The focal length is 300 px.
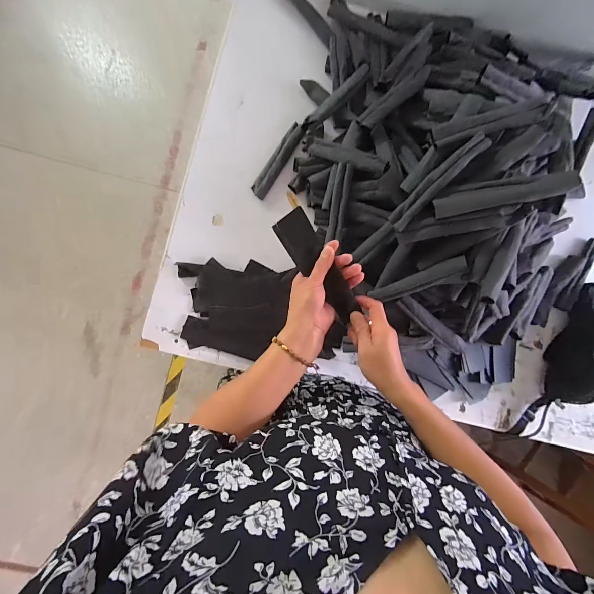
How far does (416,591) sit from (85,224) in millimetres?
1802

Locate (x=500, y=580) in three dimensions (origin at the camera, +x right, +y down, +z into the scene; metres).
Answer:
(0.139, 0.194, 0.207)

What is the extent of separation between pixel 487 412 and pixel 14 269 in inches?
80.42

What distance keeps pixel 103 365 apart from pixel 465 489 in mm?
1569

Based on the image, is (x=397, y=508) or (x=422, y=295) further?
(x=422, y=295)

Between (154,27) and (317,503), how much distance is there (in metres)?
1.95

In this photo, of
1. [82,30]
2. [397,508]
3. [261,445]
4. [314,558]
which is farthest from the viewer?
[82,30]

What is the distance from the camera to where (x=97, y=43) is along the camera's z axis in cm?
141.5

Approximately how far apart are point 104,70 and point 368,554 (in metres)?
1.97

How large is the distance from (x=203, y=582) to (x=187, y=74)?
179.2 cm

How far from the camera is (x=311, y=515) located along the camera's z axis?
0.723ft

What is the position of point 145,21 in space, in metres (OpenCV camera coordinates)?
(-0.704, -1.276, 1.403)

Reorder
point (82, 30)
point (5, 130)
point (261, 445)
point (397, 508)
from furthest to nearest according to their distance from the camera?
point (5, 130) → point (82, 30) → point (261, 445) → point (397, 508)

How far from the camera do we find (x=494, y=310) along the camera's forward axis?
599 millimetres

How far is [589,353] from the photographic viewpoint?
68.4cm

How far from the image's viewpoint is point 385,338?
41.1cm

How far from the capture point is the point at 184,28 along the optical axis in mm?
1416

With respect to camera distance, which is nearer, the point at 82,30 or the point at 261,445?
the point at 261,445

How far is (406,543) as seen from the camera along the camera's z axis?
21.0cm

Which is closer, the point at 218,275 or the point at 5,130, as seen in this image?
the point at 218,275

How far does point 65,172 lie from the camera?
1436mm

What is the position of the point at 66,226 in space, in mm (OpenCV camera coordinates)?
(-1130, -345, 1484)

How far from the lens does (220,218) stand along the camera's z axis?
66.1 cm
